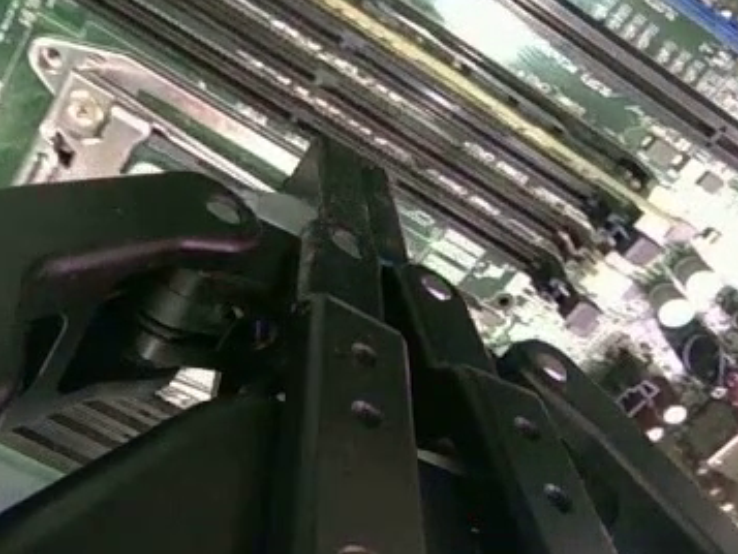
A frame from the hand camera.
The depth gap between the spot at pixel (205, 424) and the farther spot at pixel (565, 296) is 0.119 metres.
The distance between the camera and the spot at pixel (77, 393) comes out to 0.100 metres.
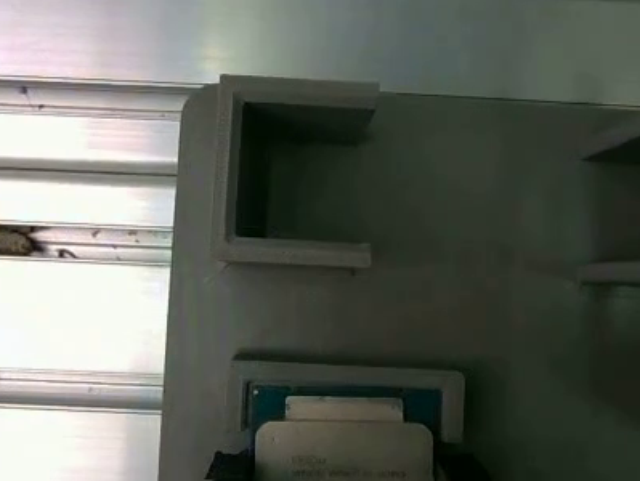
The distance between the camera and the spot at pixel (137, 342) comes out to 0.171 metres.
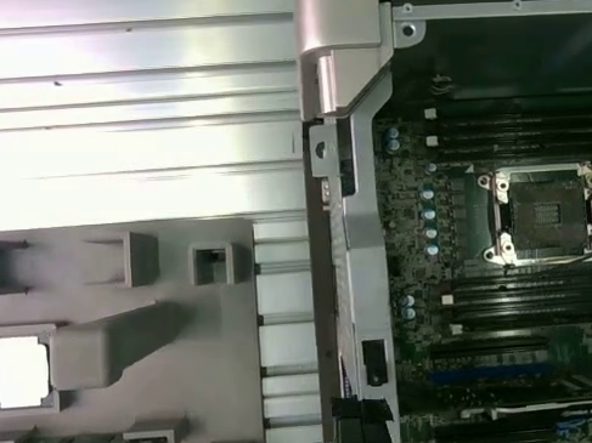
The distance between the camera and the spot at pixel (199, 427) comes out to 0.362 metres.
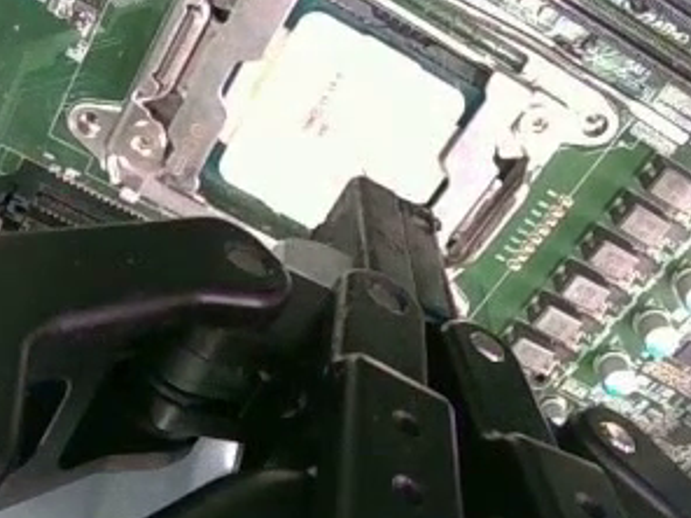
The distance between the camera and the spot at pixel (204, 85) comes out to 0.193 metres.
